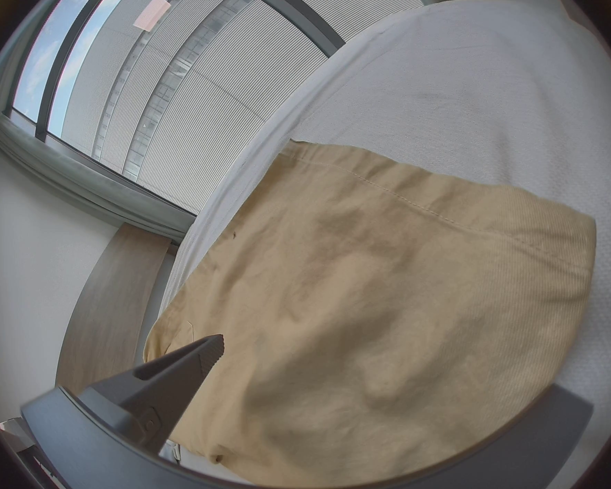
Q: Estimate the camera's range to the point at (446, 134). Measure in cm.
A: 7.6
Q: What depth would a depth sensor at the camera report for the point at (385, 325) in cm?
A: 6.4
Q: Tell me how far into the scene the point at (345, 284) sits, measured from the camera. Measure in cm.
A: 8.6
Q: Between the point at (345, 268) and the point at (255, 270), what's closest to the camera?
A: point at (345, 268)
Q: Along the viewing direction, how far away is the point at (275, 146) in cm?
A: 31.7
